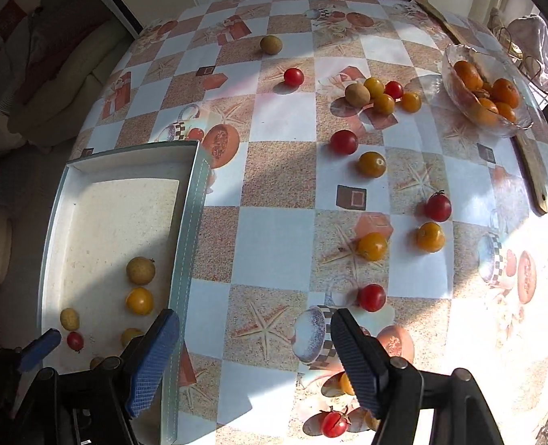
The camera is separated from the point at 241,155 by 229 mm.
In this image, the depth of the point at 436,97 is roughly 214 mm.
Along the camera's viewing axis, the point at 100,201 is 246 mm out.
The point at 269,366 lies at a distance from the point at 100,201 of about 261 mm.
